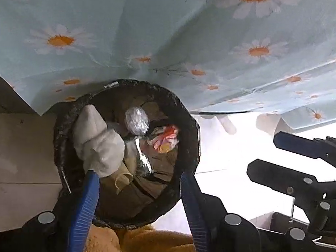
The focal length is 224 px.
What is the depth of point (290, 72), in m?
0.240
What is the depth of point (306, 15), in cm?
11.4
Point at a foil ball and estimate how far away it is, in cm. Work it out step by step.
Location: (136, 119)
Edges: (136, 106), (136, 136)
Size in pixels = 136 - 106 = 30 px
Actual size ~ 5.7 cm
Depth = focal length * actual size / size in pixels = 224 * 5.7 / 30 = 42.6 cm
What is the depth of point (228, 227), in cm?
7.0
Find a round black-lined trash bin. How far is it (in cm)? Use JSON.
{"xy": [64, 132], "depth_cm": 31.8}
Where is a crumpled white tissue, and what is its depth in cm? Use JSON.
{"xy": [99, 143], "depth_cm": 37.0}
